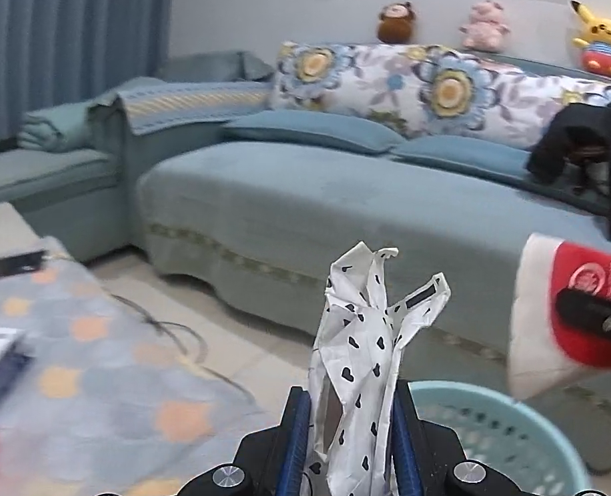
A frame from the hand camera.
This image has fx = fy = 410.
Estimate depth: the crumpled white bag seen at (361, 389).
10.6 cm
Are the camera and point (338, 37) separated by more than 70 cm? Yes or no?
Yes
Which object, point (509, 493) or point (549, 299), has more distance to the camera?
Point (549, 299)
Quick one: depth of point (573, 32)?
110.6 cm
